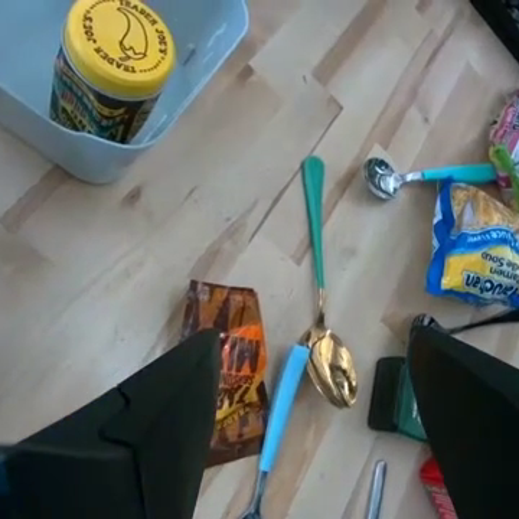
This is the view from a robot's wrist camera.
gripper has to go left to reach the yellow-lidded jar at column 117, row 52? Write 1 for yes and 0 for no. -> 1
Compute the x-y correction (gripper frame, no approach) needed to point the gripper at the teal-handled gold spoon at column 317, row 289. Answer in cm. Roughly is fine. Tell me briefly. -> Go 2 centimeters to the right and 9 centimeters down.
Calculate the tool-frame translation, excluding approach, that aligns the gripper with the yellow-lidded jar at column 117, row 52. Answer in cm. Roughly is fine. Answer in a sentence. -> It's 8 centimeters to the left and 7 centimeters up in the gripper's frame.
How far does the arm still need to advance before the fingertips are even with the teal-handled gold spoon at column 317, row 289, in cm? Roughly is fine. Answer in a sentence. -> Moving straight along its axis, the tool tip reaches the level of the teal-handled gold spoon at column 317, row 289 after 25 centimeters.
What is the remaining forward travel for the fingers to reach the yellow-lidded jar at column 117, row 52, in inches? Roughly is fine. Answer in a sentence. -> The gripper's remaining advance to be level with the yellow-lidded jar at column 117, row 52 is 5 inches.
